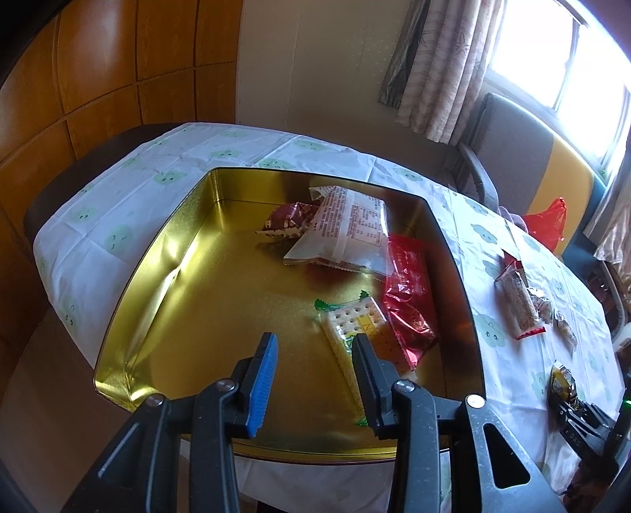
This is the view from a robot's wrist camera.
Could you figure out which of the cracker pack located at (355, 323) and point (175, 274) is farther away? Farther: point (175, 274)
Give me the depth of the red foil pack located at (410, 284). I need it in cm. 22.4 centimetres.
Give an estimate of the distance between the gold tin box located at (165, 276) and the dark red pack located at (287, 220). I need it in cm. Looks like 13.3 centimetres.
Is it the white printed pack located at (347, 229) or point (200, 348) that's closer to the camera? Pretty sure it's point (200, 348).
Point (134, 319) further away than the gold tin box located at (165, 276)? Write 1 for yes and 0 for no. 0
